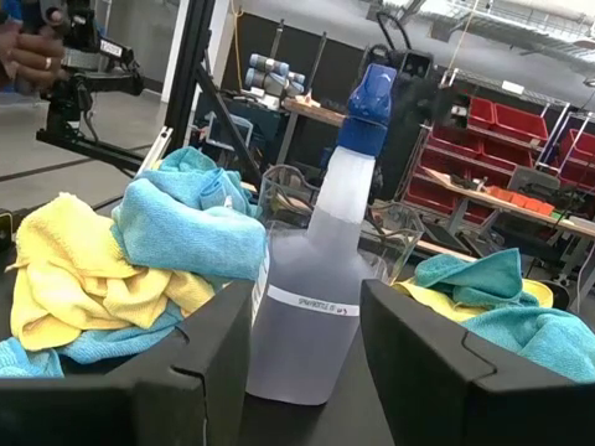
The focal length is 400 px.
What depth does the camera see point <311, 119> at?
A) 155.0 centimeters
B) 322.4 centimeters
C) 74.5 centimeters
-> B
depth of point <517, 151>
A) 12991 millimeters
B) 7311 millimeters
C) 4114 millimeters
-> C
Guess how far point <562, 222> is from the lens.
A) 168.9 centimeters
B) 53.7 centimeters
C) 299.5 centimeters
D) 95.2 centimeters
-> C
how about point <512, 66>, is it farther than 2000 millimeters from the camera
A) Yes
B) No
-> A
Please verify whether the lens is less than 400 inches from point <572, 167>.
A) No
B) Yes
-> B
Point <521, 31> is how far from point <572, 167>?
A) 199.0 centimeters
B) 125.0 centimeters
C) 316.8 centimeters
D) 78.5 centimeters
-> A
